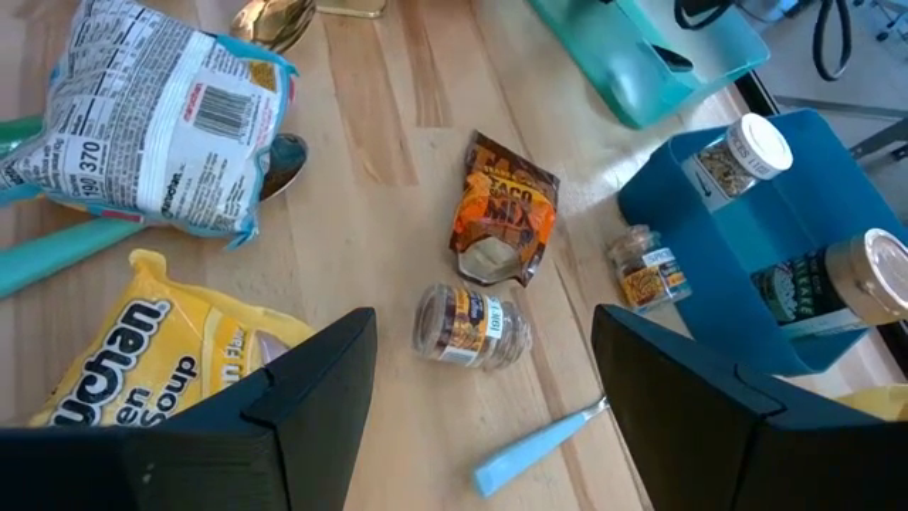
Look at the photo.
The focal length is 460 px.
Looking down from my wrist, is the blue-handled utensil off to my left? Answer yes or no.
No.
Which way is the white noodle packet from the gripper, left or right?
Left.
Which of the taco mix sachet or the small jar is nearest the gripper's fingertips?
The small jar.
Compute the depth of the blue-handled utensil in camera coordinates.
Around 26 centimeters.
